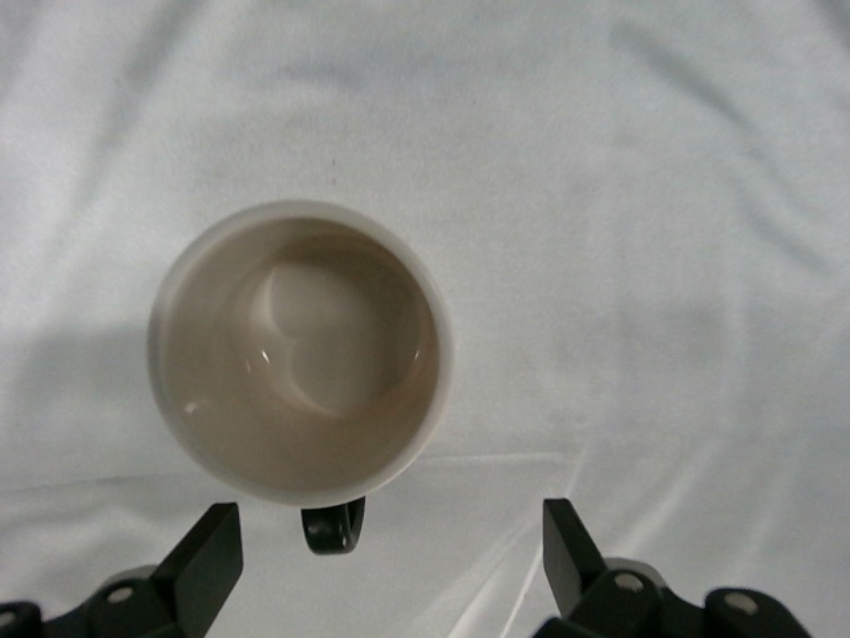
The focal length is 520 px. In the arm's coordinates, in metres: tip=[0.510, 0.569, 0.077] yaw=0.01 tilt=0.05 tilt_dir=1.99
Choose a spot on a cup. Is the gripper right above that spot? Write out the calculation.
Cup: at (299, 339)
Spot straight below the gripper: (406, 436)
Gap right in the picture ≈ -0.046 m
Gap up in the picture ≈ 0.047 m
Picture right, in the arm's axes = (cos(yaw), sin(yaw)) = (cos(0.01), sin(0.01)) = (1.000, 0.010)
Picture up, in the arm's axes = (-sin(yaw), cos(yaw)) = (-0.010, 1.000)
Move = gap right × picture right + gap up × picture up = -0.046 × (1.000, 0.010) + 0.047 × (-0.010, 1.000) = (-0.046, 0.047) m
New position = tip + move = (0.510, 0.569) + (-0.046, 0.047) = (0.464, 0.616) m
Distance to move = √((-0.046)² + 0.047²) = 0.066 m
Lined up (within 0.02 m)? 0.066 ≥ 0.02, so no
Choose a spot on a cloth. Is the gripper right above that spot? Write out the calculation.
Cloth: at (612, 176)
Spot straight below the gripper: (406, 436)
Gap right in the picture ≈ 0.095 m
Gap up in the picture ≈ 0.118 m
Picture right, in the arm's axes = (cos(yaw), sin(yaw)) = (cos(0.01), sin(0.01)) = (1.000, 0.010)
Picture up, in the arm's axes = (-sin(yaw), cos(yaw)) = (-0.010, 1.000)
Move = gap right × picture right + gap up × picture up = 0.095 × (1.000, 0.010) + 0.118 × (-0.010, 1.000) = (0.094, 0.119) m
New position = tip + move = (0.510, 0.569) + (0.094, 0.119) = (0.604, 0.688) m
Distance to move = √(0.094² + 0.119²) = 0.152 m
Lined up (within 0.02 m)? 0.152 ≥ 0.02, so no
